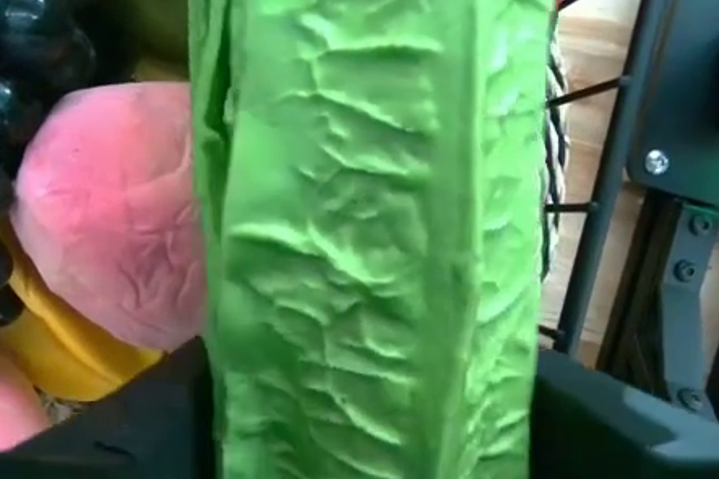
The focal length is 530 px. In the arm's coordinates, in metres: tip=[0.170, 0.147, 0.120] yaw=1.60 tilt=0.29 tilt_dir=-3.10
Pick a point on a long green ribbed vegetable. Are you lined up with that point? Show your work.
Long green ribbed vegetable: at (364, 237)
Spot straight below the gripper: (360, 341)
Gap right in the picture: about -0.003 m
Gap up in the picture: about 0.023 m
Picture right, in the arm's axes = (cos(yaw), sin(yaw)) = (cos(1.60), sin(1.60)) = (-0.029, 1.000)
Picture up, in the arm's axes = (-sin(yaw), cos(yaw)) = (-1.000, -0.029)
Move = gap right * picture right + gap up * picture up = -0.003 * (-0.029, 1.000) + 0.023 * (-1.000, -0.029) = (-0.023, -0.004) m
New position = tip + move = (0.170, 0.147) + (-0.023, -0.004) = (0.147, 0.143) m
Distance to move = sqrt((-0.023)^2 + (-0.004)^2) = 0.023 m
Lined up (within 0.02 m)? 0.023 >= 0.02, so no
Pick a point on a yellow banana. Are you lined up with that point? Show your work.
Yellow banana: at (72, 349)
Spot straight below the gripper: (360, 341)
Gap right in the picture: about -0.080 m
Gap up in the picture: about -0.014 m
Picture right, in the arm's axes = (cos(yaw), sin(yaw)) = (cos(1.60), sin(1.60)) = (-0.029, 1.000)
Picture up, in the arm's axes = (-sin(yaw), cos(yaw)) = (-1.000, -0.029)
Move = gap right * picture right + gap up * picture up = -0.080 * (-0.029, 1.000) + (-0.014) * (-1.000, -0.029) = (0.016, -0.080) m
New position = tip + move = (0.170, 0.147) + (0.016, -0.080) = (0.186, 0.067) m
Distance to move = sqrt(0.016^2 + (-0.080)^2) = 0.082 m
Lined up (within 0.02 m)? 0.082 >= 0.02, so no
